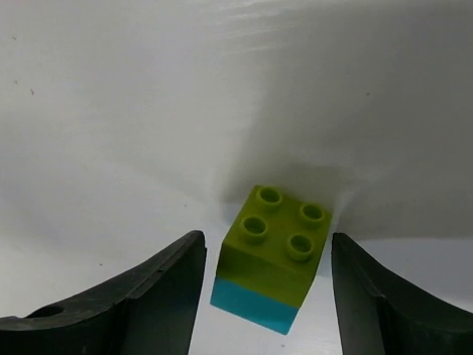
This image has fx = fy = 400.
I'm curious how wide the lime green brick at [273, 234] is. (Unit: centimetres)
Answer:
3.0 centimetres
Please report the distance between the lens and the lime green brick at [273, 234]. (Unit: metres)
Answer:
0.132 metres
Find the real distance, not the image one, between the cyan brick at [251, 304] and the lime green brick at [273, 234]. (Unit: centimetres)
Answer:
2.8 centimetres
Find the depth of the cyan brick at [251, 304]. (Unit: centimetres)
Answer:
14.1 centimetres
